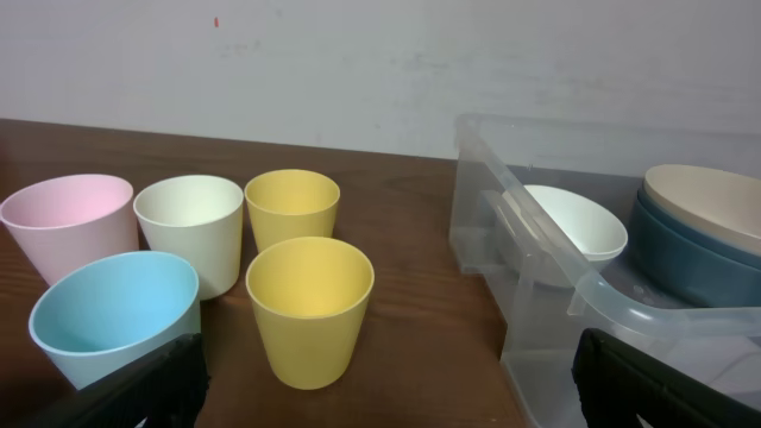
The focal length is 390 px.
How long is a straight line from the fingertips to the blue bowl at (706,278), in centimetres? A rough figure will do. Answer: Approximately 38 cm
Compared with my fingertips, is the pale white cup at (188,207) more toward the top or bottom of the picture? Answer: Top
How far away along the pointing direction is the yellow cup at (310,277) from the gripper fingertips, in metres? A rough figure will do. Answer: Approximately 0.15 m
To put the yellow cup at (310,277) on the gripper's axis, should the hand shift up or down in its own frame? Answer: Down
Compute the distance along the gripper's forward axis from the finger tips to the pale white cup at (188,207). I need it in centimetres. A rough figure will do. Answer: Approximately 22 cm
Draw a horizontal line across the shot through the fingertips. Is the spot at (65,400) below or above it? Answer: Below
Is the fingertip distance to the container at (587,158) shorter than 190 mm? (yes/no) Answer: No
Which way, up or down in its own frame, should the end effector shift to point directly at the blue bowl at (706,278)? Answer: Down
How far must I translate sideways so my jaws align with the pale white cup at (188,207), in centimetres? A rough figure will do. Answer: 16 cm to the left
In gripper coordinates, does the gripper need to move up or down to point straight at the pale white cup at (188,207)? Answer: Down
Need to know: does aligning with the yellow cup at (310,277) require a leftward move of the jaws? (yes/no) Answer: Yes
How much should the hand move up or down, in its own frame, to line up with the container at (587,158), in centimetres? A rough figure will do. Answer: 5 cm down
